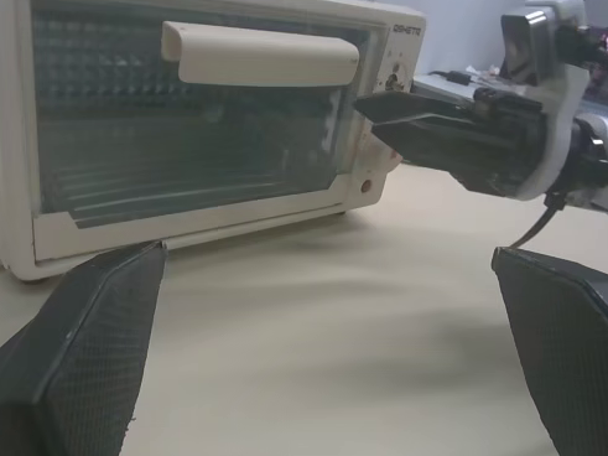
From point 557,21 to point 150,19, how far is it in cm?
21.8

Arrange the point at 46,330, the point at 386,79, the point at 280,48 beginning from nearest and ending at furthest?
the point at 46,330, the point at 280,48, the point at 386,79

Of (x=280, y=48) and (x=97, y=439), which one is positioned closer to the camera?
(x=97, y=439)

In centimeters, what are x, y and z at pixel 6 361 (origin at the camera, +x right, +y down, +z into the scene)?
(-3.7, 1.7, 6.0)

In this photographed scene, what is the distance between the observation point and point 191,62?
0.247m

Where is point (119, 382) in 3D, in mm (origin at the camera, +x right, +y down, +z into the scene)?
(-29, 25, 77)

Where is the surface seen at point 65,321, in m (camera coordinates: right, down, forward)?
(-0.032, 0.013, 0.065)

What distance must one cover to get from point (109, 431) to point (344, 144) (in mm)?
325

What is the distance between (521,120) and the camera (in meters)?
0.285

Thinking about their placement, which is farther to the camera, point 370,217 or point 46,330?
point 370,217

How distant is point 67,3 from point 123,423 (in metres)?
0.206

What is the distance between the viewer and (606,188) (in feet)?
0.982

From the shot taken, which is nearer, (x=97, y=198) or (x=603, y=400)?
(x=603, y=400)

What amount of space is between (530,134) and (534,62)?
0.132ft

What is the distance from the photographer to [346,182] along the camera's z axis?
1.299 ft

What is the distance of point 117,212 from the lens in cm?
28.6

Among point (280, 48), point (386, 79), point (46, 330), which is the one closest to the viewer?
point (46, 330)

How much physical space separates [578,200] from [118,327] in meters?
0.317

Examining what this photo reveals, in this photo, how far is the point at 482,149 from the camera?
0.957 ft

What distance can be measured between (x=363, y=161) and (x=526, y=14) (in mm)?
163

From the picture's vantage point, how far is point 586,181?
0.298 m

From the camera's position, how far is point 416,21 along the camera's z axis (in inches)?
14.62

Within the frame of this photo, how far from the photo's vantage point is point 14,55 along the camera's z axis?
21.3 cm
